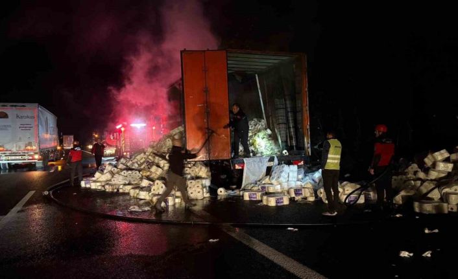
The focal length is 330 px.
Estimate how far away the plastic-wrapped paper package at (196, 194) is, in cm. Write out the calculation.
Edge pixels: (187, 193), (203, 193)
Physical span ~ 38.8 cm
Span in the image = 203 - 187 = 16 px
Depth = focal length * physical span / span in the image = 330 * 38.8 / 16 = 800.2 cm
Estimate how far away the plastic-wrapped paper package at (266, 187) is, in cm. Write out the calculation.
Edge pixels: (259, 186), (272, 186)
Physical span ~ 31.4 cm
Span in the image = 272 - 259 = 13 px
Depth = focal length * physical span / span in the image = 330 * 31.4 / 13 = 797.1 cm
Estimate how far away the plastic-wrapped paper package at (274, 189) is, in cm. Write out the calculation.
Edge pixels: (266, 189), (281, 189)
Physical span ~ 37.4 cm
Span in the image = 281 - 266 = 15 px
Depth = focal length * physical span / span in the image = 330 * 37.4 / 15 = 822.8 cm
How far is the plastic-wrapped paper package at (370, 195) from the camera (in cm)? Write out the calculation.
Edge pixels: (372, 185), (372, 203)
Physical span ~ 38.5 cm
Span in the image = 203 - 185 = 18 px
Depth = focal length * physical span / span in the image = 330 * 38.5 / 18 = 705.8 cm
